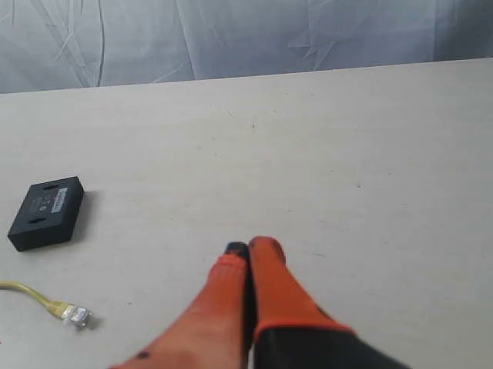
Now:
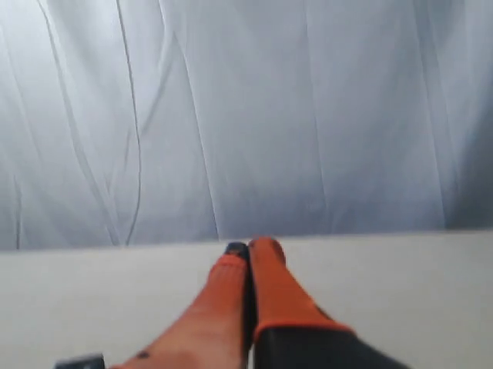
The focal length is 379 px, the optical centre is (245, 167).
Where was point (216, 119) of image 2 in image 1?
out of view
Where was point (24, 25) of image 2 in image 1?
out of view
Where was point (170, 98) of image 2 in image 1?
out of view
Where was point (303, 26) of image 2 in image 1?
out of view
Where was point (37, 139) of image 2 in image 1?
out of view
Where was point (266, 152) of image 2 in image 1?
out of view
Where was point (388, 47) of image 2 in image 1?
out of view
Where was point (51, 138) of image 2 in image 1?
out of view
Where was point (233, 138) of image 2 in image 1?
out of view
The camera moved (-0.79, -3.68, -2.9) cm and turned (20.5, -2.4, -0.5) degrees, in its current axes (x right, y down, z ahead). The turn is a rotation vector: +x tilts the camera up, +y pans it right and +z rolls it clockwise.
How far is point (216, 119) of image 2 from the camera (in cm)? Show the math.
Match in image 1: out of view, so can't triangulate
Depth by eye ≈ 62.1 cm
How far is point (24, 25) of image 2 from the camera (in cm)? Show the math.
Match in image 1: out of view, so can't triangulate
Depth by eye ≈ 63.4 cm
